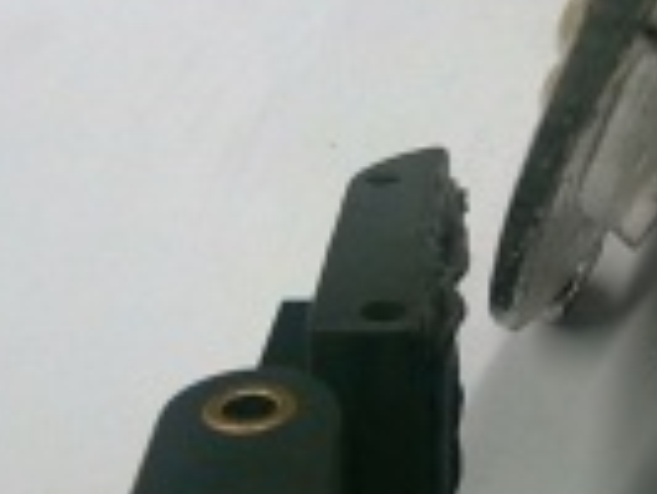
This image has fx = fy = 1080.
nearest to cam (the point at (160, 274)|the point at (86, 71)) = the point at (160, 274)
lens-to-point at (570, 328) distance = 14.7 centimeters
the point at (86, 71) distance from the point at (160, 274) = 5.9 centimeters
the point at (580, 372) depth from viewpoint = 14.2 centimeters
depth reading for the point at (121, 333) = 17.4 centimeters
closer to camera (the point at (125, 437) vs the point at (353, 130)) = the point at (125, 437)
